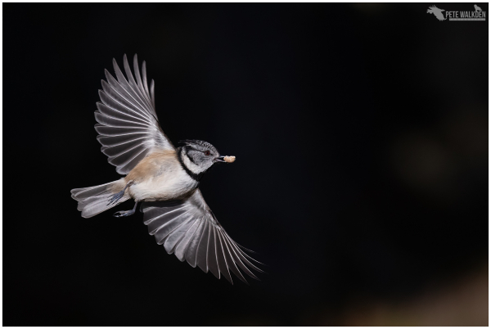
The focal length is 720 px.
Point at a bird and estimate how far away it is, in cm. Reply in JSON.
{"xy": [159, 177], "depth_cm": 47.4}
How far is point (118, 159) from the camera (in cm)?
50.4
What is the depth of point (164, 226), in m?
0.538
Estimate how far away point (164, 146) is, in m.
0.510
